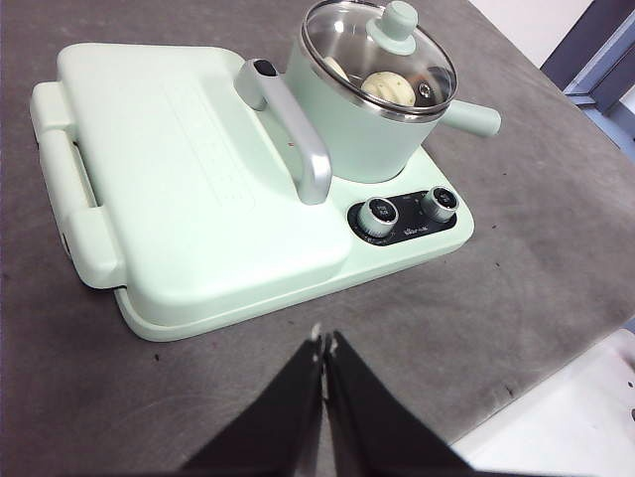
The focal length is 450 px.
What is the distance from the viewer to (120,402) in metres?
0.306

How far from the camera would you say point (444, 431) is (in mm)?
379

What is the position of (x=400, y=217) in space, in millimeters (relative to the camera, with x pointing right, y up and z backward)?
(72, 21, -429)

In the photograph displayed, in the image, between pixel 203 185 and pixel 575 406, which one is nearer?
pixel 203 185

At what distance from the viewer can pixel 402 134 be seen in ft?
1.308

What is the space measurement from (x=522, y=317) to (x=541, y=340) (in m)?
0.029

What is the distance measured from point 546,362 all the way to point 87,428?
42.0 centimetres

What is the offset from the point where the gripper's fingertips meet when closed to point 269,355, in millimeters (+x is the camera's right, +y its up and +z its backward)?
(-46, -64, -240)

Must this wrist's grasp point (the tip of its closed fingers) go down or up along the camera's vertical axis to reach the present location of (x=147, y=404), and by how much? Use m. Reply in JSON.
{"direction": "down", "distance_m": 0.084}

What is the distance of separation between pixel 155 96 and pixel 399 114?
199 millimetres

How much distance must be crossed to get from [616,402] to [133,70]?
0.562 meters

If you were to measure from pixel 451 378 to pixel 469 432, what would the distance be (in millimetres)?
47

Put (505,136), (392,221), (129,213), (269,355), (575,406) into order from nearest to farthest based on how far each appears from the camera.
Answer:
1. (129,213)
2. (269,355)
3. (392,221)
4. (575,406)
5. (505,136)

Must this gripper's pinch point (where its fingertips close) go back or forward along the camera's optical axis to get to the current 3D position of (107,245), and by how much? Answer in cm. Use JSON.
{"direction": "forward", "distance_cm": 16.2}

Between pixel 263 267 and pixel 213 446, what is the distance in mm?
235

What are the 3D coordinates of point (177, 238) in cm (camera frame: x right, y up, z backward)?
(-9.7, 0.0, -29.6)

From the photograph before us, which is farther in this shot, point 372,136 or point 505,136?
point 505,136

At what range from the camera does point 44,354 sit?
307mm

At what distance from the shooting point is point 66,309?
32.9 centimetres

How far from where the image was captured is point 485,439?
0.389 m

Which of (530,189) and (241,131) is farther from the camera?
(530,189)

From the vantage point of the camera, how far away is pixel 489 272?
520mm

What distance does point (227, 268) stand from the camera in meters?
0.296

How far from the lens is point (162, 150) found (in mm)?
333

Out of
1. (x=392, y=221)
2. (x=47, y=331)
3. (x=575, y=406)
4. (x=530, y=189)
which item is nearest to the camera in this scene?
(x=47, y=331)

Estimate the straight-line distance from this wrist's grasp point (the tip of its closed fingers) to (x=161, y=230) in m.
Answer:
0.206

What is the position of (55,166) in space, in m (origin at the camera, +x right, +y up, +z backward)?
(-0.187, 0.050, -0.314)
